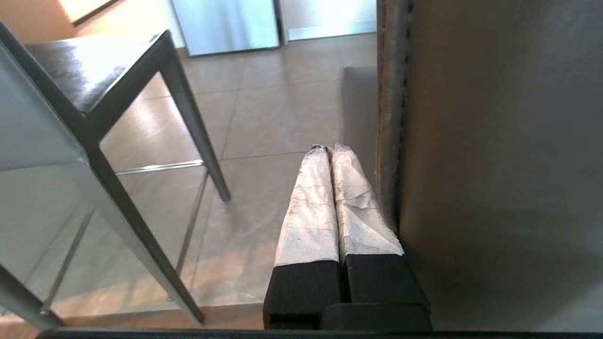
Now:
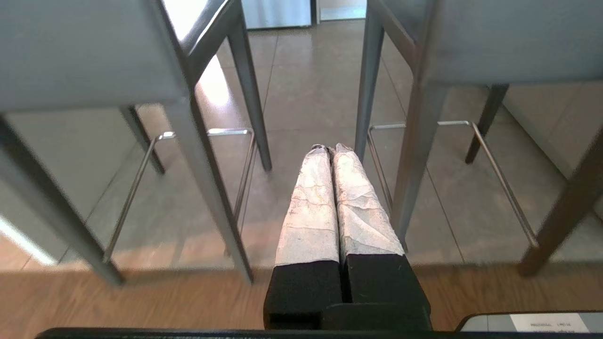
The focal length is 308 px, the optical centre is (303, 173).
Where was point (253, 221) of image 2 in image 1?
[209, 256]
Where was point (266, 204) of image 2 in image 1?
[222, 237]
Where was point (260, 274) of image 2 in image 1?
[212, 314]
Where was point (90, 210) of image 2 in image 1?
[42, 253]
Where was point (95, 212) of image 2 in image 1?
[47, 255]
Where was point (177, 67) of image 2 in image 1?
[65, 130]
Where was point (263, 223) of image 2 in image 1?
[218, 257]
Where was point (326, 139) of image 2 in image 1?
[287, 164]
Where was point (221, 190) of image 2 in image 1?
[146, 239]
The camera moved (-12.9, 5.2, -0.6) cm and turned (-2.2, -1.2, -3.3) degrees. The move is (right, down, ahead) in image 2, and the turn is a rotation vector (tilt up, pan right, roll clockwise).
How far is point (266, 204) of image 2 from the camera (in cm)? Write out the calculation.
Same point in image 1: (222, 237)
Lens distortion: small
With the camera's turn undone = (222, 237) rotated by (2.2, 1.2, 3.3) degrees = (226, 220)
Disparity in x = 226 - 266 = -40 px
Pixels from centre = 226 - 303 = -77 px
Depth = (focal length · move right - pixels from centre · move ahead) / disparity = (308 · (-12.9) - (-77) · (-0.6)) / (-40) = (-3973.2 - 46.2) / (-40) = -4019.4 / (-40) = 100.5 cm
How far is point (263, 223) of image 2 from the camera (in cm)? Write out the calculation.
Same point in image 1: (218, 257)
Lens distortion: small
With the camera's turn undone = (218, 257) rotated by (2.2, 1.2, 3.3) degrees = (221, 239)
Disparity in x = 221 - 263 = -42 px
Pixels from centre = 221 - 303 = -82 px
Depth = (focal length · move right - pixels from centre · move ahead) / disparity = (308 · (-12.9) - (-82) · (-0.6)) / (-42) = (-3973.2 - 49.2) / (-42) = -4022.4 / (-42) = 95.8 cm
